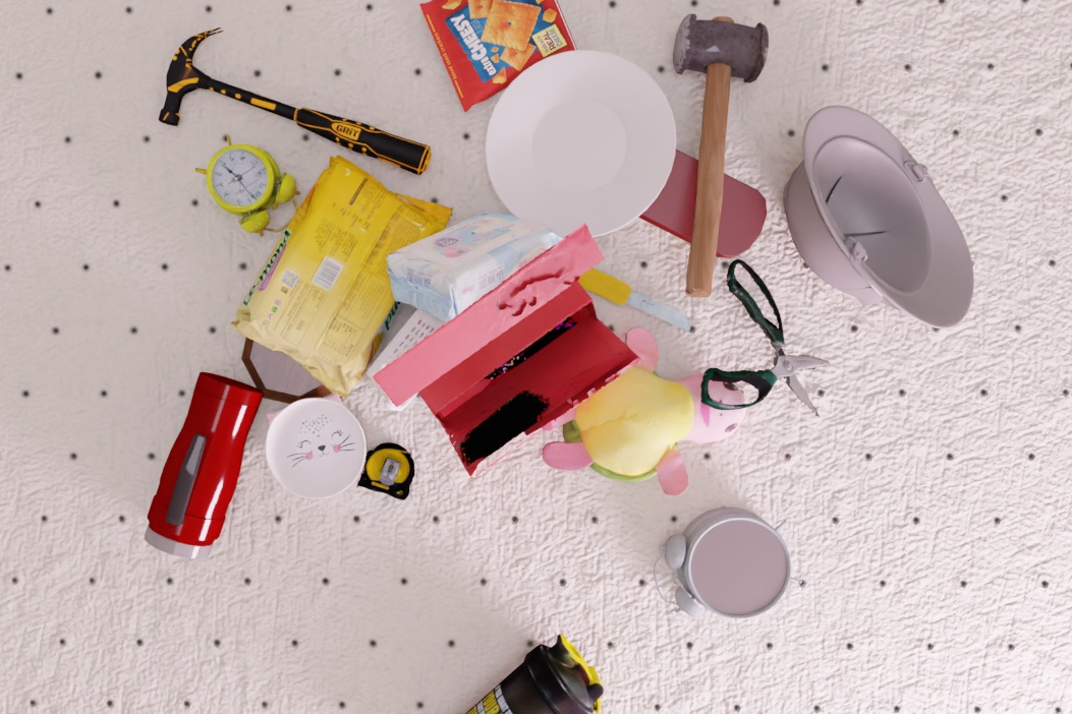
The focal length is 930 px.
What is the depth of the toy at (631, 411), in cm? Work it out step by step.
Endpoints: (653, 336), (546, 464)
True size ≈ 18.7 cm
Apparent size = sqrt((653 - 546)^2 + (464 - 336)^2) = 167 px
Depth = focal length * true size / apparent size = 930 * 18.7 / 167 = 104.1 cm
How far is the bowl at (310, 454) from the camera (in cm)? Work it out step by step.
Endpoints: (264, 449), (367, 449)
True size ≈ 11.8 cm
Apparent size = 367 - 264 = 103 px
Depth = focal length * true size / apparent size = 930 * 11.8 / 103 = 106.5 cm
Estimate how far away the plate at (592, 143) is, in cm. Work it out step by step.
Endpoints: (485, 143), (676, 143)
True size ≈ 21.3 cm
Apparent size = 676 - 485 = 191 px
Depth = focal length * true size / apparent size = 930 * 21.3 / 191 = 103.7 cm
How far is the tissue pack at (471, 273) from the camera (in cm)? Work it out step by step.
Endpoints: (394, 300), (541, 226)
True size ≈ 17.6 cm
Apparent size = sqrt((541 - 394)^2 + (300 - 226)^2) = 165 px
Depth = focal length * true size / apparent size = 930 * 17.6 / 165 = 99.2 cm
